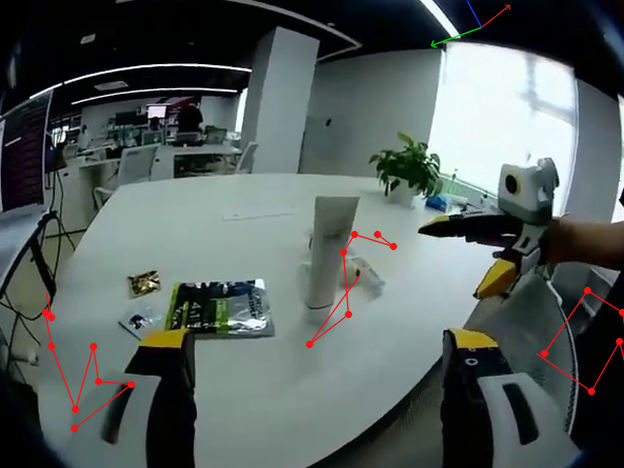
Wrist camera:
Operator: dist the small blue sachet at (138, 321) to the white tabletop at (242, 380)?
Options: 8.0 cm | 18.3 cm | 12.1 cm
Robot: 18.3 cm
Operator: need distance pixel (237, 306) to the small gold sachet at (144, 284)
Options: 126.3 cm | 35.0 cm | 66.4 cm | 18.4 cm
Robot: 18.4 cm
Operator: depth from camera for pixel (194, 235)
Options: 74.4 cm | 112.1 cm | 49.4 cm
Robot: 49.4 cm
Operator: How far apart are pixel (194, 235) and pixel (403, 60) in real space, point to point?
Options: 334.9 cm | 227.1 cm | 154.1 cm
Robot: 334.9 cm
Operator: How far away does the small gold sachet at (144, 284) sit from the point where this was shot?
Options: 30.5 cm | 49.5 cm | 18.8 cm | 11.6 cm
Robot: 30.5 cm
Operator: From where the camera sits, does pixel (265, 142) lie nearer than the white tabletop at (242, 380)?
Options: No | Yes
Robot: No
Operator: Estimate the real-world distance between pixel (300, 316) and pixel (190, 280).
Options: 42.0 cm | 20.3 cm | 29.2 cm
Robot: 20.3 cm
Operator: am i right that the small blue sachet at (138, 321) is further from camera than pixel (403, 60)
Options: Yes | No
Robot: No
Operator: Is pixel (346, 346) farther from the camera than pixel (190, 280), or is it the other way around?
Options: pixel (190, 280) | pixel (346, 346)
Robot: pixel (190, 280)
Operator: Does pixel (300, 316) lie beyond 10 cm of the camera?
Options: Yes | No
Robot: Yes
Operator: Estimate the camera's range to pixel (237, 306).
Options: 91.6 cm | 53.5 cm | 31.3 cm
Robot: 31.3 cm
